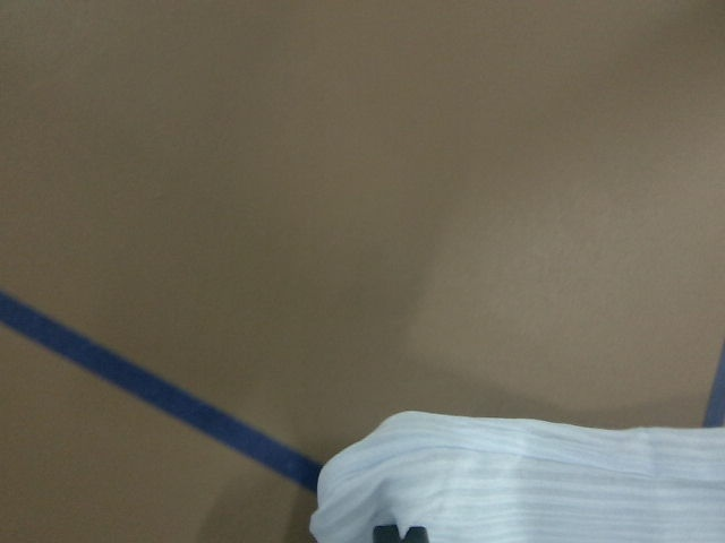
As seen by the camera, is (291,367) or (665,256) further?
(665,256)

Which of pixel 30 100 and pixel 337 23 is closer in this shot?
pixel 30 100

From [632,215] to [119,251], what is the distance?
0.758 ft

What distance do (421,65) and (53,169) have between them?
167 mm

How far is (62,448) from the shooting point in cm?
18.6

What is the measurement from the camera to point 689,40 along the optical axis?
0.961 feet

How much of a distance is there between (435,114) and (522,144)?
0.044 m

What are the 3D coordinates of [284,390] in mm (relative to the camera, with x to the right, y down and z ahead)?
(-30, 45, 203)

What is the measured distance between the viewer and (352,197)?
0.227 metres

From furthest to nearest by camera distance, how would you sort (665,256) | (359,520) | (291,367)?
1. (665,256)
2. (291,367)
3. (359,520)

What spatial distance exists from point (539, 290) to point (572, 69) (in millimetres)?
120

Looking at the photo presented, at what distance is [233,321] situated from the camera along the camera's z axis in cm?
20.6

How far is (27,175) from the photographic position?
20.5 centimetres

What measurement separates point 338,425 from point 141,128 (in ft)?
0.478

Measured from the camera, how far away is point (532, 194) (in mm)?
246

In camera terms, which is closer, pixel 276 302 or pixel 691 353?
pixel 276 302

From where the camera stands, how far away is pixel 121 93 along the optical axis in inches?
8.68

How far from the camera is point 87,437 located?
0.619 feet

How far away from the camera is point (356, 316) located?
0.215 m

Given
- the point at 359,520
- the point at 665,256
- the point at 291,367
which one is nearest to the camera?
the point at 359,520

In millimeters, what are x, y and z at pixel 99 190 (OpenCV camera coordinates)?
(-105, -33, 209)

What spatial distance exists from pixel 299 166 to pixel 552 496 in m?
0.163

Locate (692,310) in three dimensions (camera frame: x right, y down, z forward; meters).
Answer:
(0.156, 0.017, 0.249)
